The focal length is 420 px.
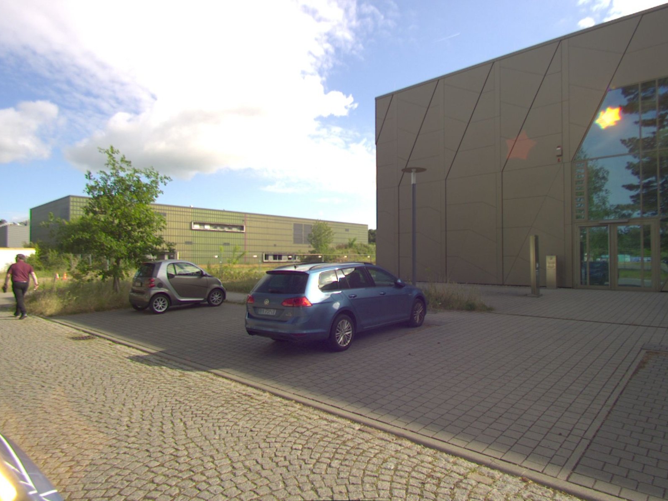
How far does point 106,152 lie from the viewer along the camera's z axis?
15443mm

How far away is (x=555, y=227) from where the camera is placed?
16532 mm

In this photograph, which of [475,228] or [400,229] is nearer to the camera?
[475,228]

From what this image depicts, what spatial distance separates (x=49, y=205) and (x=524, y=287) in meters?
72.2

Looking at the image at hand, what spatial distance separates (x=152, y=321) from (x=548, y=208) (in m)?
15.1

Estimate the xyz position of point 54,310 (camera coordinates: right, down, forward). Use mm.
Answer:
(-8411, 1749, 12772)

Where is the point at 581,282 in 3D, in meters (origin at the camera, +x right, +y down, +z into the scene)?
(9.64, 1.21, 15.93)

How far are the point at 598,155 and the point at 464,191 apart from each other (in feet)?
17.9

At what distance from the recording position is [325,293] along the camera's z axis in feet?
22.7

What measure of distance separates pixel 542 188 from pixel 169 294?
14.7 meters

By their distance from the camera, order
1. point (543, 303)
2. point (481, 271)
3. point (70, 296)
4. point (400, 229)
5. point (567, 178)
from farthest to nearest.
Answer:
1. point (400, 229)
2. point (481, 271)
3. point (567, 178)
4. point (70, 296)
5. point (543, 303)

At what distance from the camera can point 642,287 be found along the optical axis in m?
14.6

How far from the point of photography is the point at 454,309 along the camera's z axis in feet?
37.6

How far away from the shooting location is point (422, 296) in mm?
9377

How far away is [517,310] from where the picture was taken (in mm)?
11086

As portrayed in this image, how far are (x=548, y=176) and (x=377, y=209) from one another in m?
8.69

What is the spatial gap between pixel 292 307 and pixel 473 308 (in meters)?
6.40

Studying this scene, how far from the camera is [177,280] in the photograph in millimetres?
12806

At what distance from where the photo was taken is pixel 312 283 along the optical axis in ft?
22.3

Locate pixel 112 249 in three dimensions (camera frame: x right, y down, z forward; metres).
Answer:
(-7.45, -0.02, 14.24)

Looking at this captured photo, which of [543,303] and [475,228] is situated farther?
[475,228]

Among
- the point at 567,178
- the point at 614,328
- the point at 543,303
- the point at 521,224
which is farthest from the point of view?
the point at 521,224

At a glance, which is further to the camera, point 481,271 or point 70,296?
point 481,271
